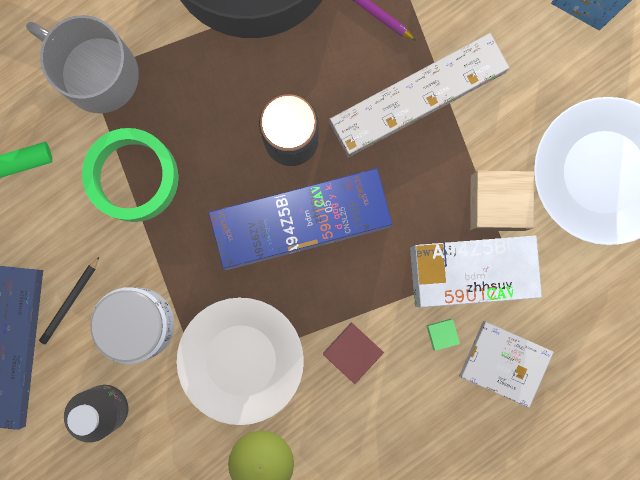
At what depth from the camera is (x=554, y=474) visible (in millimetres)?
1415

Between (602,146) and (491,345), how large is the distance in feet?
0.848

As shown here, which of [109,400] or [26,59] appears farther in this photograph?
[26,59]

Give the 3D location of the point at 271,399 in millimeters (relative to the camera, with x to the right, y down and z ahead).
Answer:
(-54, 177, 1406)

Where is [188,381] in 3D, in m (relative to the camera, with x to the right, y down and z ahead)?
(-0.146, 0.157, 1.403)

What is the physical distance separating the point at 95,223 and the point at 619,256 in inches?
23.28

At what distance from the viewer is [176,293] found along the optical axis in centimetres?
142.3

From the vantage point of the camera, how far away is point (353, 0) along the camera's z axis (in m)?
1.430

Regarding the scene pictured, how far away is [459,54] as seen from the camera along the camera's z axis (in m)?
1.400

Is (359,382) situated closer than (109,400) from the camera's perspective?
No

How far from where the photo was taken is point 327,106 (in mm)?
1432

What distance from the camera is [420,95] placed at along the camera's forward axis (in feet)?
4.587

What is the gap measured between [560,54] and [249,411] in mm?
533

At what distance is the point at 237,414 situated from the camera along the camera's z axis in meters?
1.403

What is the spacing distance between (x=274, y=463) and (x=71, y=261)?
0.323 metres

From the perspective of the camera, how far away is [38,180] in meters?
1.429

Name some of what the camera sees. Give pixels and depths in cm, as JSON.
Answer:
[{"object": "plate", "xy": [240, 361], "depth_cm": 141.6}, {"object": "cube", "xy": [443, 334], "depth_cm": 139.4}]
